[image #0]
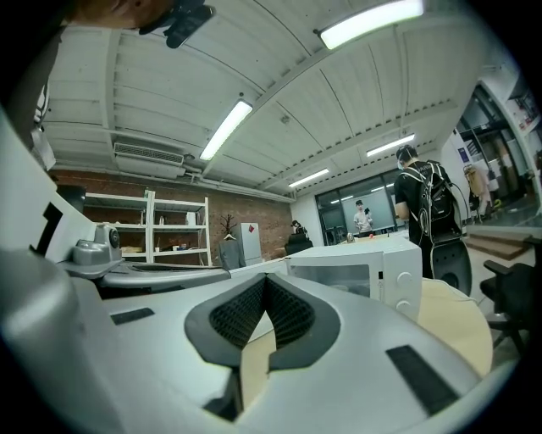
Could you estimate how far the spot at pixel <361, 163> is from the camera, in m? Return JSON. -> {"estimate_m": 3.34}
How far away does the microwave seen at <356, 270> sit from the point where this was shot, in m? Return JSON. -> {"estimate_m": 0.51}
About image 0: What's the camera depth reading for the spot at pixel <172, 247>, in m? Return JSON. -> {"estimate_m": 1.85}
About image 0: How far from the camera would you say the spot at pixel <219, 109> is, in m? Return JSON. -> {"estimate_m": 1.47}
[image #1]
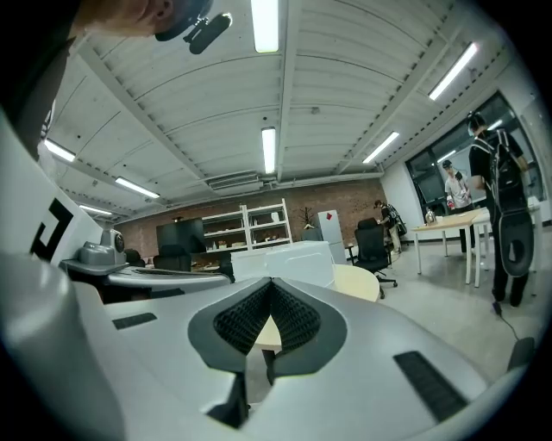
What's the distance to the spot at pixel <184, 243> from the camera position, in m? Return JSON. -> {"estimate_m": 2.35}
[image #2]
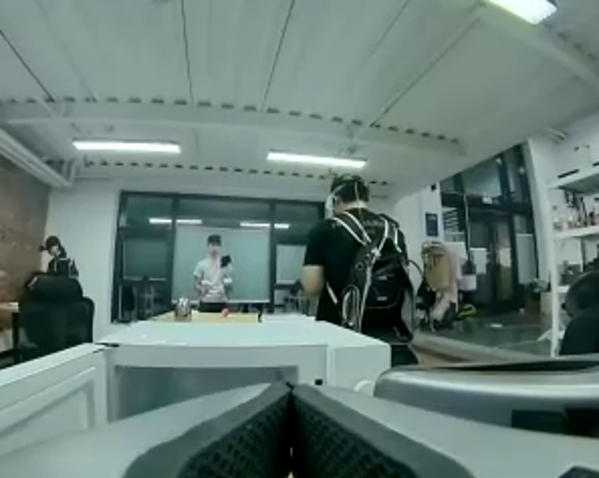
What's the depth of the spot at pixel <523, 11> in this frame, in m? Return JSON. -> {"estimate_m": 1.27}
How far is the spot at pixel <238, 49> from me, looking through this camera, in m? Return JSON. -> {"estimate_m": 2.14}
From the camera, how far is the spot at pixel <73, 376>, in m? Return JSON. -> {"estimate_m": 0.29}
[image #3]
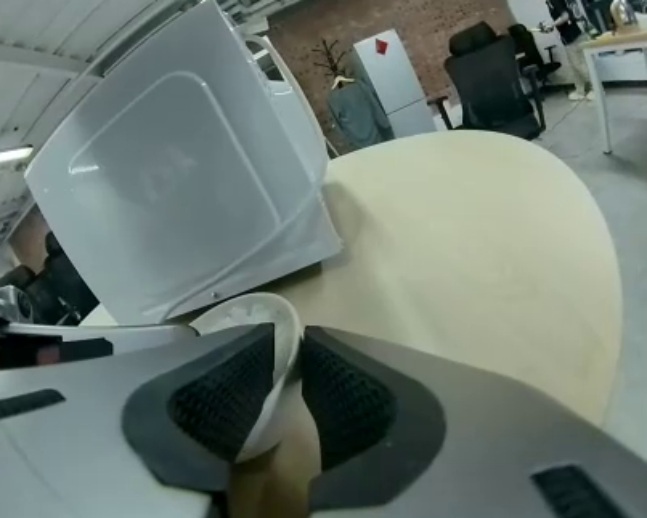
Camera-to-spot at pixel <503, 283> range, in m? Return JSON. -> {"estimate_m": 0.14}
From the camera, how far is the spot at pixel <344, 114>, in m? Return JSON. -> {"estimate_m": 2.30}
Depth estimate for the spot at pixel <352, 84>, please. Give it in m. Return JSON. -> {"estimate_m": 2.14}
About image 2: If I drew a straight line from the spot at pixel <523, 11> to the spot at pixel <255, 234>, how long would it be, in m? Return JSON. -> {"estimate_m": 4.38}
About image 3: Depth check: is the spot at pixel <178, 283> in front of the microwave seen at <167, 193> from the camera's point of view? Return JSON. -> {"estimate": false}
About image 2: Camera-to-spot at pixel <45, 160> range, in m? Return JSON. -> {"estimate_m": 3.80}
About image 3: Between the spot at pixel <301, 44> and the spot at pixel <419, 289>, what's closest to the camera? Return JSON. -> {"estimate": "spot at pixel <419, 289>"}
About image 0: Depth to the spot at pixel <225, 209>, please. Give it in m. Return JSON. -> {"estimate_m": 3.31}
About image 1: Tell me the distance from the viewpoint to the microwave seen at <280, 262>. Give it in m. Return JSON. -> {"estimate_m": 0.56}
